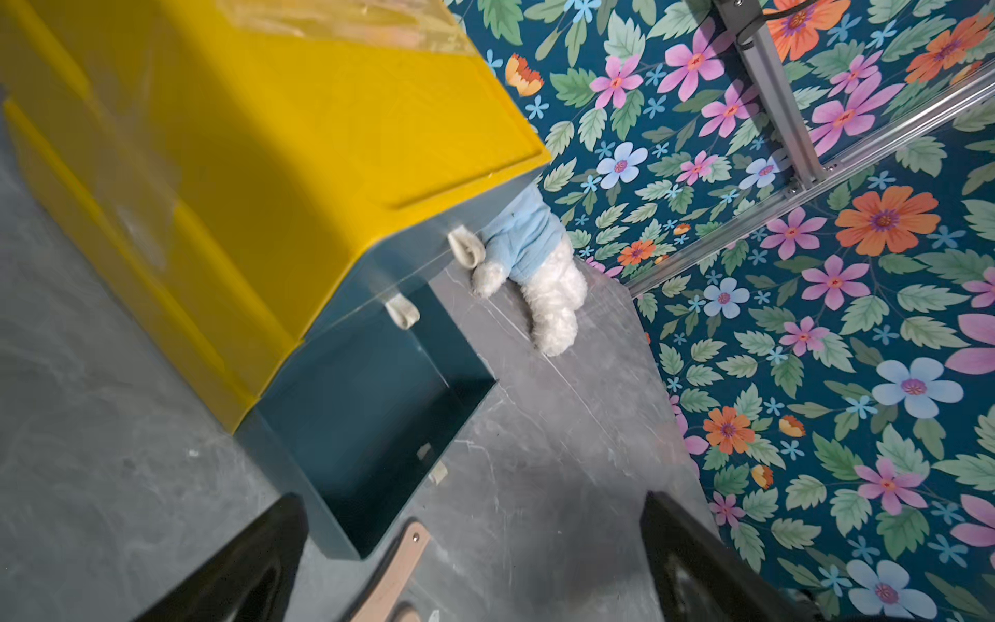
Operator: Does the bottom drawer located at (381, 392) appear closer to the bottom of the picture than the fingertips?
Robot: No.
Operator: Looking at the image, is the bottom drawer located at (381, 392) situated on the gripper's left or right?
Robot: The bottom drawer located at (381, 392)? left.
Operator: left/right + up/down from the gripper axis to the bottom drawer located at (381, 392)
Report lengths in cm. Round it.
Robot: Shift 9 centimetres to the left and 13 centimetres down.
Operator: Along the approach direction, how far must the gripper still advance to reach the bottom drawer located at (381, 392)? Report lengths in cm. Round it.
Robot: Something like 20 centimetres.
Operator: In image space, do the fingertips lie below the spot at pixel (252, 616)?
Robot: No.
